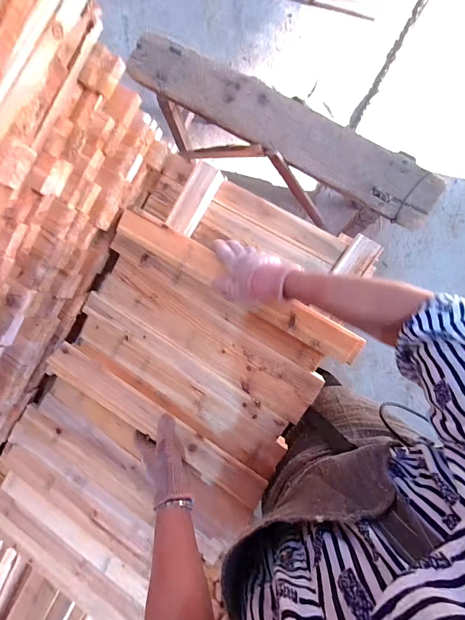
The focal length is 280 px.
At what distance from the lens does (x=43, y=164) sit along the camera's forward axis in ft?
1.265

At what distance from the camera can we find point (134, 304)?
0.594 metres

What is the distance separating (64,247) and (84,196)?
9.1 cm

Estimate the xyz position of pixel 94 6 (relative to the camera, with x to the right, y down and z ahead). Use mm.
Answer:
(-165, -363, 336)

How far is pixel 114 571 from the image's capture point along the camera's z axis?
614 millimetres

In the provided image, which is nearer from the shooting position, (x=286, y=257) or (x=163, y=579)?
(x=163, y=579)

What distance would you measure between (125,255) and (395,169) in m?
0.743

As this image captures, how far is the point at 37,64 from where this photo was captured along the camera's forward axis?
0.965ft

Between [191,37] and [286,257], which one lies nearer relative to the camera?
[286,257]

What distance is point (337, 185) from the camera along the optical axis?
30.96 inches

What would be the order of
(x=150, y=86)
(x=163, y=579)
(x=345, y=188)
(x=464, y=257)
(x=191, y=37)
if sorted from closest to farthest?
1. (x=163, y=579)
2. (x=345, y=188)
3. (x=150, y=86)
4. (x=464, y=257)
5. (x=191, y=37)

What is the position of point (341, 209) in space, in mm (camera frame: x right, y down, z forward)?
(474, -438, 1217)

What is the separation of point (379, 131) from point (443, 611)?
2317 millimetres

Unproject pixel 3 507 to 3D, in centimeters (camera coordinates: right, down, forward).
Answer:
(-53.8, 46.4, 65.8)

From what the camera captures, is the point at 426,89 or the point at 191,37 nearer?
the point at 191,37

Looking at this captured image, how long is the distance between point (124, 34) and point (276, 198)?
1.087 meters

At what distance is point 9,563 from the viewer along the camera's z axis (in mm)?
840

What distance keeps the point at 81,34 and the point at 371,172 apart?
72.0cm

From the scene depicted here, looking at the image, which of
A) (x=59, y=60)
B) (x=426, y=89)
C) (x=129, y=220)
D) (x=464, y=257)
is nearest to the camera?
(x=59, y=60)

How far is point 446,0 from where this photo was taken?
4.114 feet

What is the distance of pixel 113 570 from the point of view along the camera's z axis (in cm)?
61.6

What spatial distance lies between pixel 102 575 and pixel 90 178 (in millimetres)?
825

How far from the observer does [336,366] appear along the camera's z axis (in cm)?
128.0
